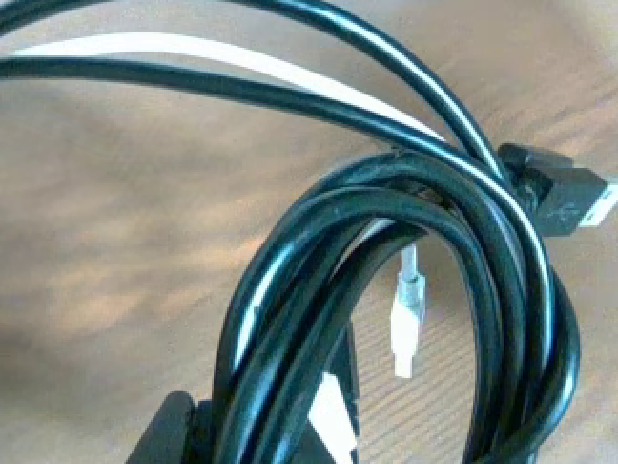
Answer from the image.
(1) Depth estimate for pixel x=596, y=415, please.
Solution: Around 0.449 m.
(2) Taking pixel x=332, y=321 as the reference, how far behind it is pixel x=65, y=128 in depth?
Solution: Around 0.213 m.
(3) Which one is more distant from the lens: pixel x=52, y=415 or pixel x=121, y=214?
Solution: Pixel x=121, y=214.
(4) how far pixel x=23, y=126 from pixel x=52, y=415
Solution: Around 0.139 m.
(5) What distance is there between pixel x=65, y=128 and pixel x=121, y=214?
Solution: Around 0.054 m.
